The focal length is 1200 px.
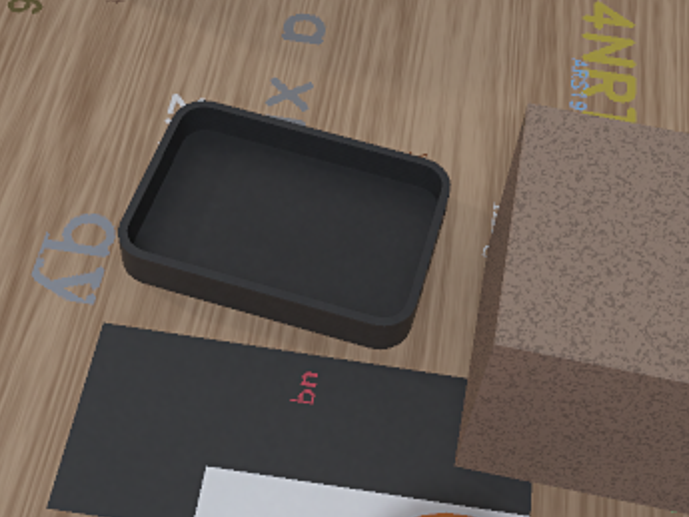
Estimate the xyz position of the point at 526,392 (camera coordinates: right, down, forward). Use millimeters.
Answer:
(54, 40, 361)

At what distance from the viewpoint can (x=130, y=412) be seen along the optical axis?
0.420 meters

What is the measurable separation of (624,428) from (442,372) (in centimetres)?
8.4

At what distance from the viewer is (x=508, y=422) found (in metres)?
0.380

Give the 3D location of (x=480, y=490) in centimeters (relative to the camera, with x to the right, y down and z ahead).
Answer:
(4.6, 7.8, 41.1)

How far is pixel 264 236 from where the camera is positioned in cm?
45.7

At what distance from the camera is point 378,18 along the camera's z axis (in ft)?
1.724

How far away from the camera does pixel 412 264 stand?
454 millimetres

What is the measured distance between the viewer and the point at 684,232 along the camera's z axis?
36.5cm

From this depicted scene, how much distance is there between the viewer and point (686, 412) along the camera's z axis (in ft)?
1.155

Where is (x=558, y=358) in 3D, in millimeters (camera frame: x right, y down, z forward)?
(60, 28, 341)

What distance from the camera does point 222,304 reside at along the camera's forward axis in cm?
44.3

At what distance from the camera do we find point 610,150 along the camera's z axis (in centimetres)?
38.0
